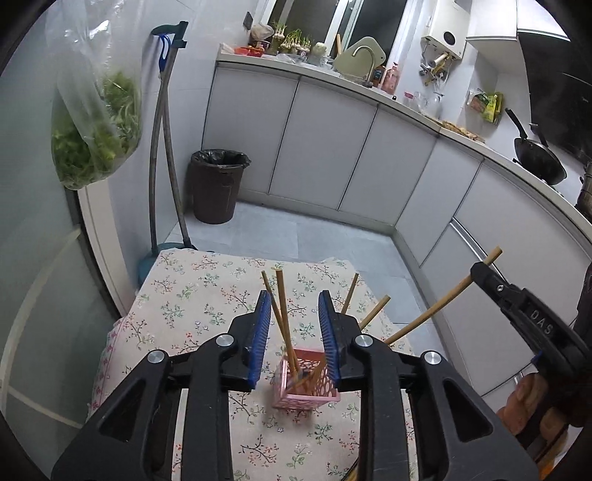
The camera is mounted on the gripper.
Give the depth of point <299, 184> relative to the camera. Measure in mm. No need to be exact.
Approximately 1200 millimeters
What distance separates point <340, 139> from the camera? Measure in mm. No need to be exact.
Approximately 1048 millimeters
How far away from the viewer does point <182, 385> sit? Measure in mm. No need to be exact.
Approximately 65 millimeters
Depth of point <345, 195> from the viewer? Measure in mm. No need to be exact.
Approximately 1246 millimeters
